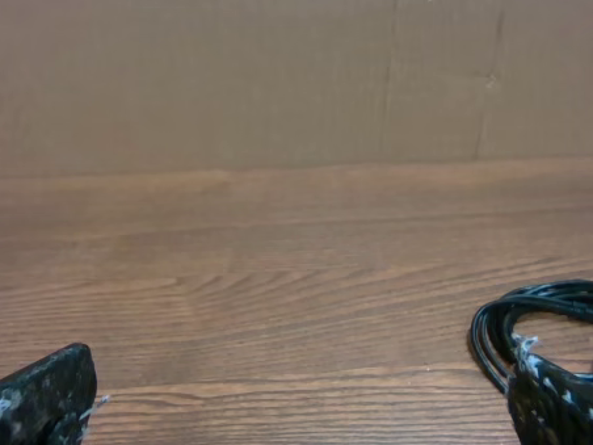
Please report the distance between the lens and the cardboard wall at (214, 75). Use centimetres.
I'd say 55.8 centimetres.
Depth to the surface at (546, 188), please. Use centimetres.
About 54.0 centimetres from the camera.
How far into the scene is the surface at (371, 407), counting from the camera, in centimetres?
27.5 centimetres or so.
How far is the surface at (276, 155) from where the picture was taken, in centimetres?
That's 61.7 centimetres.
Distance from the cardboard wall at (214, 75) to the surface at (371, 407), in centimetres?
Around 44.9 centimetres.
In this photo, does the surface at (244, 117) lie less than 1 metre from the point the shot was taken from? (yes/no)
yes
